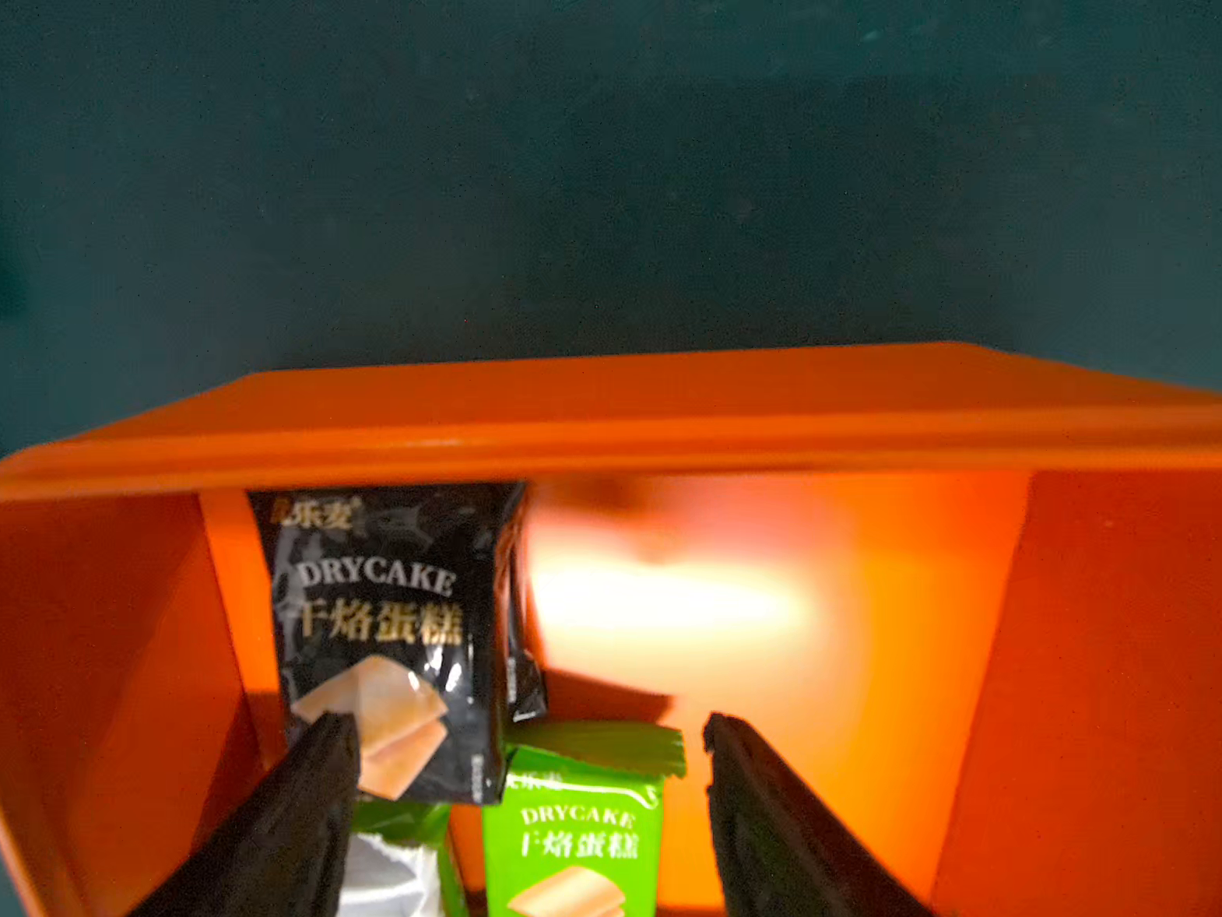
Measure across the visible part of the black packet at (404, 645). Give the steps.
Real size ≈ 4.2 cm
Edge pixels: (277, 649), (507, 643)
Size in the image = sqrt((507 - 277)^2 + (649 - 643)^2) = 230 px
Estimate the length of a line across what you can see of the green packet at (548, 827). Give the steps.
Real size ≈ 4.2 cm
Edge pixels: (482, 827), (661, 827)
Size in the image = 661 - 482 = 179 px
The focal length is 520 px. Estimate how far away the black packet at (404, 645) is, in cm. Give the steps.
Distance = focal length * real size / size in the image = 520 * 4.2 / 230 = 9.5 cm
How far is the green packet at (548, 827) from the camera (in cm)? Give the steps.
Distance = focal length * real size / size in the image = 520 * 4.2 / 179 = 12.2 cm
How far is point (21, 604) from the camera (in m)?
0.08
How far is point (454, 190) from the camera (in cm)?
10.1
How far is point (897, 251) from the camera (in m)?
0.10
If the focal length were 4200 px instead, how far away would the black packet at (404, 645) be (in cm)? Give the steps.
Distance = focal length * real size / size in the image = 4200 * 4.2 / 230 = 76.7 cm
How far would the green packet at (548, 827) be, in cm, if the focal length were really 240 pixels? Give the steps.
Distance = focal length * real size / size in the image = 240 * 4.2 / 179 = 5.6 cm
